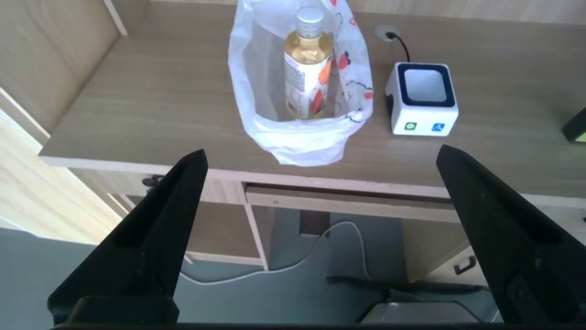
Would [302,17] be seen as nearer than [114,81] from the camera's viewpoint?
Yes

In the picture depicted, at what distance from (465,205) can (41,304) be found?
4.404ft

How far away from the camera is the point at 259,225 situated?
73.9cm

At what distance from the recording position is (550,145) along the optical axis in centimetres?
49.0

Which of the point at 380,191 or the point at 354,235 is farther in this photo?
the point at 354,235

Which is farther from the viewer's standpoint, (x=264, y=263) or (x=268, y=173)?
(x=264, y=263)

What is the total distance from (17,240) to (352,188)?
132.2cm

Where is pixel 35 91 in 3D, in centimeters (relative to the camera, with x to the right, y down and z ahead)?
(-41.0, -12.8, 47.7)

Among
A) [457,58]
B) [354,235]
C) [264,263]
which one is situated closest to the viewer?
[457,58]

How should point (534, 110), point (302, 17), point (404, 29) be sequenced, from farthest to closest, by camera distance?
point (404, 29), point (534, 110), point (302, 17)

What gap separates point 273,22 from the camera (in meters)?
0.543

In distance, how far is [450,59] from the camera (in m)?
0.603

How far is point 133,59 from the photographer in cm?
58.5

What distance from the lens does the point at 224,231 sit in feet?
3.261

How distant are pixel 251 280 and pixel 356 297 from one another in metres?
0.351

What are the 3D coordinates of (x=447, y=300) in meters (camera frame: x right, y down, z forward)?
(0.546, 0.455, 1.071)

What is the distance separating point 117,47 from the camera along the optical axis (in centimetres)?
60.6

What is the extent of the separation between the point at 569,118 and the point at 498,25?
0.278m

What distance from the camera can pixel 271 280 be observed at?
1.018 metres

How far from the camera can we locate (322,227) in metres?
1.118

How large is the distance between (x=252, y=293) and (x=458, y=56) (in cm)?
87.9

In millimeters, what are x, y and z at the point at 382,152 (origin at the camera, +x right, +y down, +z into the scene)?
(138, -29, 471)

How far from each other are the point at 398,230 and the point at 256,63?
87.2cm
